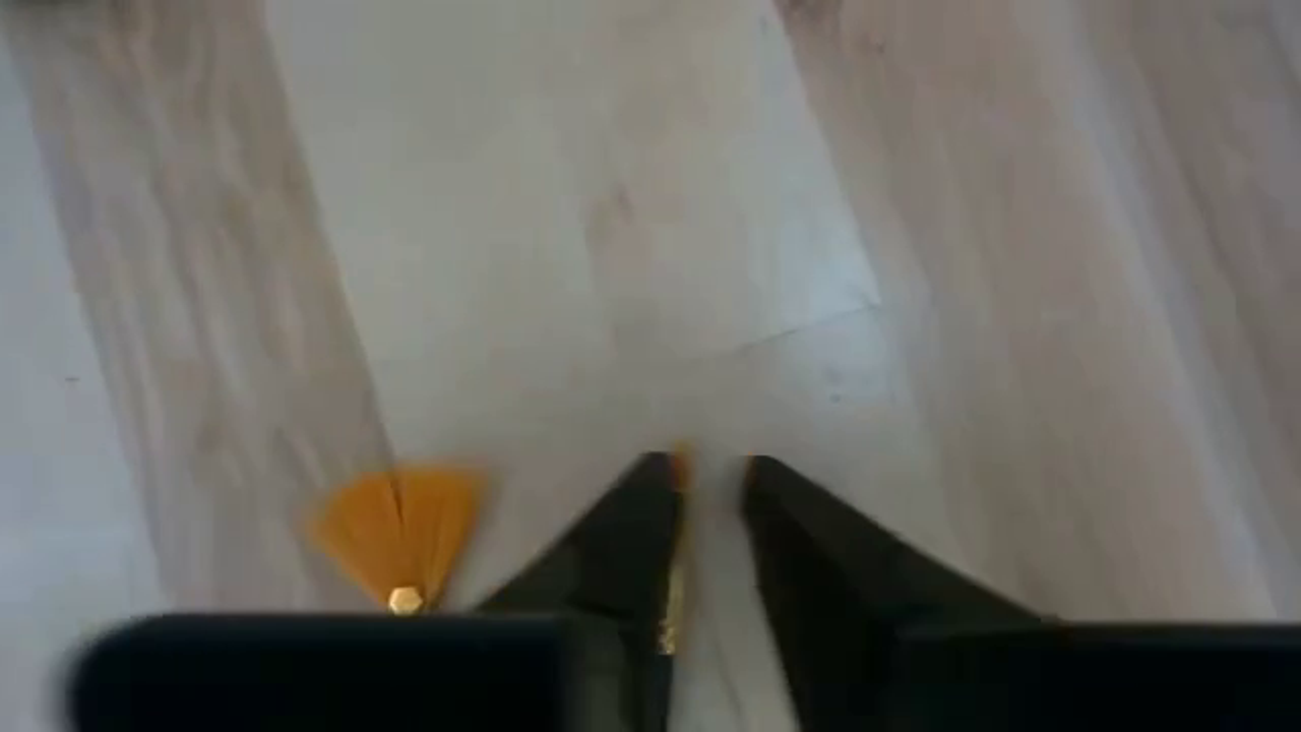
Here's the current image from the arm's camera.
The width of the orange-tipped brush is 0.7 inches.
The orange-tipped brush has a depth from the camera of 3.5 inches.
